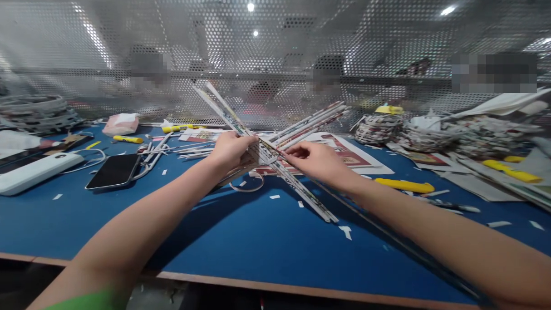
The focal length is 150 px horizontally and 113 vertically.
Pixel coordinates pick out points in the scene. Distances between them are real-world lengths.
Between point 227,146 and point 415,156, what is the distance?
26.43 inches

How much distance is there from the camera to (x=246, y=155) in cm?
27.6

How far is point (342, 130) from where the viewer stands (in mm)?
791

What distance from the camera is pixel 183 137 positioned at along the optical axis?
50.8 centimetres

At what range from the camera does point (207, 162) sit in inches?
7.78

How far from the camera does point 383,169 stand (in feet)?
1.631

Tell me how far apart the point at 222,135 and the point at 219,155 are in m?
0.062

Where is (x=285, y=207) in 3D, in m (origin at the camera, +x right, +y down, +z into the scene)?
(0.018, 0.139, 0.304)

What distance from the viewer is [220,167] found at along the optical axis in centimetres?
20.8

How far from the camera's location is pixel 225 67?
336.3 centimetres

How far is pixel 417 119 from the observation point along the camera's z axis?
2.072ft

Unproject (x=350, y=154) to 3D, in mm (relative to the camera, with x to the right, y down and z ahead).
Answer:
(242, -1, 551)

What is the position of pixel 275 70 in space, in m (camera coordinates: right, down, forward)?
(-0.034, -3.145, 4.137)

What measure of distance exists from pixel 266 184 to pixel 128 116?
24.83 inches

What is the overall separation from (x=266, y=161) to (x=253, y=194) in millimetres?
114

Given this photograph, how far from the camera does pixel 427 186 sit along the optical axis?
17.09 inches
